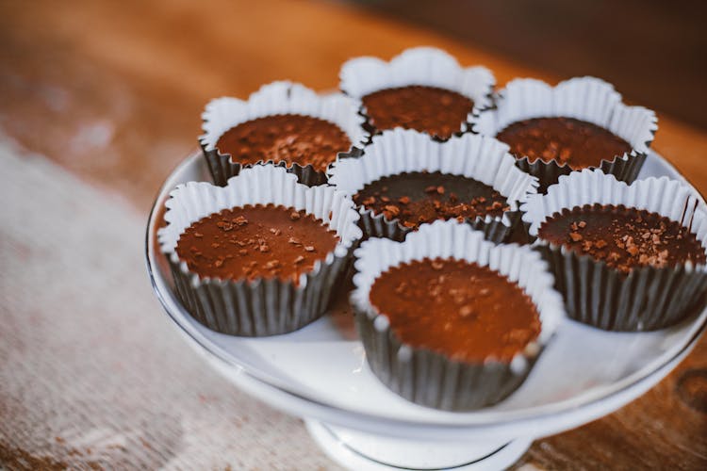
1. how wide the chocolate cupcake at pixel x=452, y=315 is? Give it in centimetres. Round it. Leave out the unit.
7
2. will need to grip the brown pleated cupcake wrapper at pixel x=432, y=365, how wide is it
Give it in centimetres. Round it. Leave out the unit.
6
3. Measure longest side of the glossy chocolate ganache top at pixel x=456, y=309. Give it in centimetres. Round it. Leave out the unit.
6
